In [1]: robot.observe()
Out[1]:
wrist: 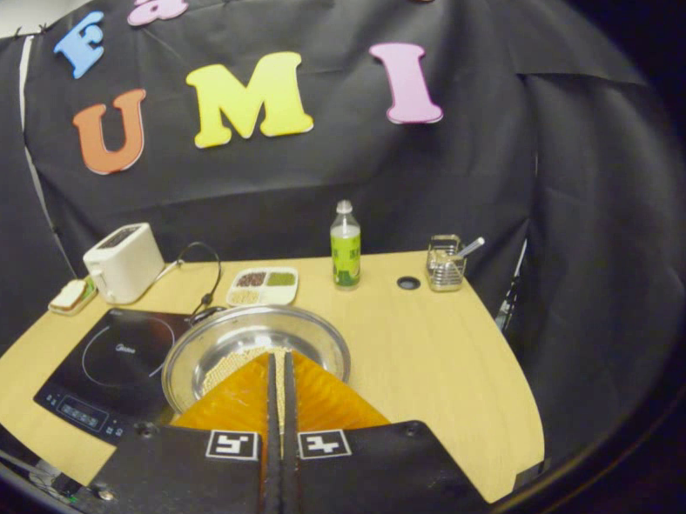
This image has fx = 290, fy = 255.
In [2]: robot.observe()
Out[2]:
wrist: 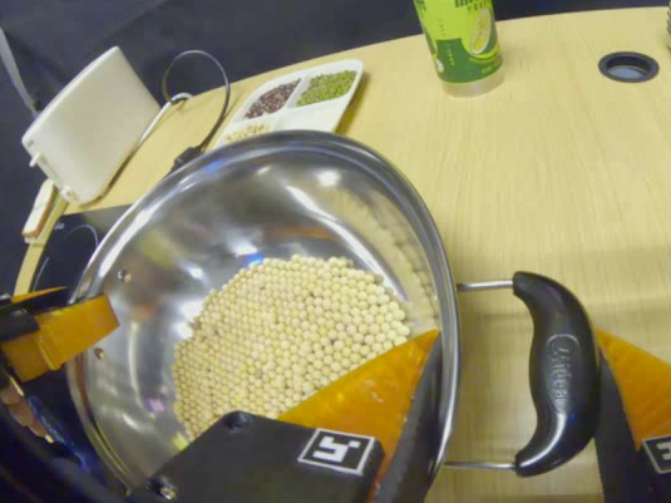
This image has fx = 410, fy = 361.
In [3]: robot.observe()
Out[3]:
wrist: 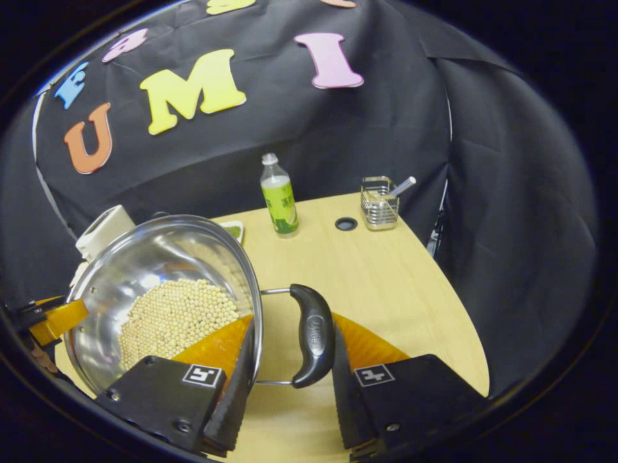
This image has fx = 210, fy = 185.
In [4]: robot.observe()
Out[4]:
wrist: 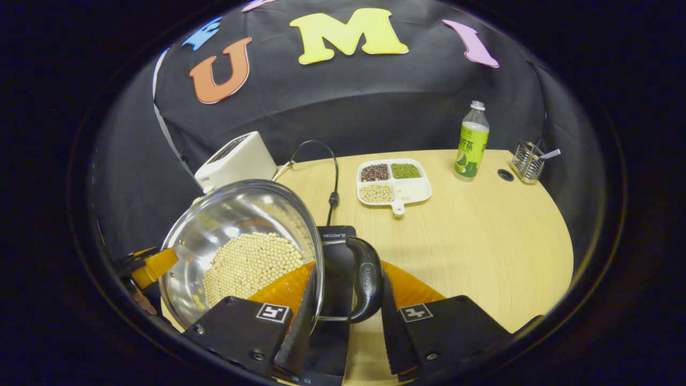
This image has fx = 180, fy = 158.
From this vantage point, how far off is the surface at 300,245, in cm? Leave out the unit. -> 19.1
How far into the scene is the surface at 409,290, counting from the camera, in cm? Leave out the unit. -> 8.8
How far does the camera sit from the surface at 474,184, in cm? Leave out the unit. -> 32.5
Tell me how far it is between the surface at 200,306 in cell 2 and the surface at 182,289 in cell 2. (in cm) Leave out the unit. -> 1.9
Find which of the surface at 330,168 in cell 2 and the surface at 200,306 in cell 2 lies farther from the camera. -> surface at 200,306 in cell 2
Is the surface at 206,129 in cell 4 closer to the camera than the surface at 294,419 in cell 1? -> no
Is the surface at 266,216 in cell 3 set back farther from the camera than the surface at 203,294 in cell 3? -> yes
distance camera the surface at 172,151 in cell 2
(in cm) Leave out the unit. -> 50.8
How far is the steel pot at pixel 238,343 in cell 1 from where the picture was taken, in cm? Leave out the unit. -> 43.1
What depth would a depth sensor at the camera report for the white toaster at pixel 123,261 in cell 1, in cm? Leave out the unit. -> 50.8
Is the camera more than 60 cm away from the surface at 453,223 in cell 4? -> no
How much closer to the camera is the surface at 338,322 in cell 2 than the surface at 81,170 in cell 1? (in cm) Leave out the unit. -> 32.6
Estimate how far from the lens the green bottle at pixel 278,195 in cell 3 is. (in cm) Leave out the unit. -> 41.5
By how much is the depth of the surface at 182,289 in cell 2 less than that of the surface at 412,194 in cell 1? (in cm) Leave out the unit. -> 53.8
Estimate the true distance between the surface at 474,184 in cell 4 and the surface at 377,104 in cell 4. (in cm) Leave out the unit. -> 39.9
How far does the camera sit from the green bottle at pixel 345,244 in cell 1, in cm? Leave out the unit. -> 56.9
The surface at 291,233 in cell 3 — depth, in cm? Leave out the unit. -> 48.5
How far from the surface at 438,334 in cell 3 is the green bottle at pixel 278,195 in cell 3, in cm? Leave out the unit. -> 41.4
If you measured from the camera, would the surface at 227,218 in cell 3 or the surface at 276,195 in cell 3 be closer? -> surface at 276,195 in cell 3
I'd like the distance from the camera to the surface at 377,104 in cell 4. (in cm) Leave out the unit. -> 47.7
